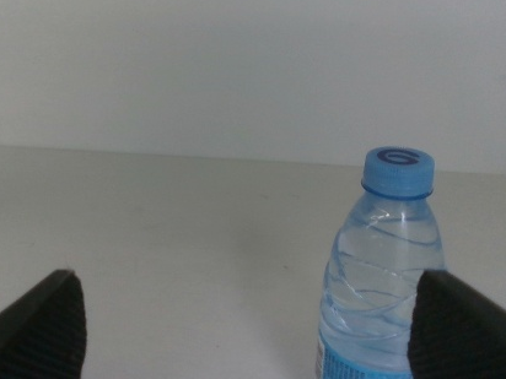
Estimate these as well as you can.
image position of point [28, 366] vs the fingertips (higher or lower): lower
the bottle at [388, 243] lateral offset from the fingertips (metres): 0.069 to the right
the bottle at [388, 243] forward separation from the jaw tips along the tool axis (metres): 0.121
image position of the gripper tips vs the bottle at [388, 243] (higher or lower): lower
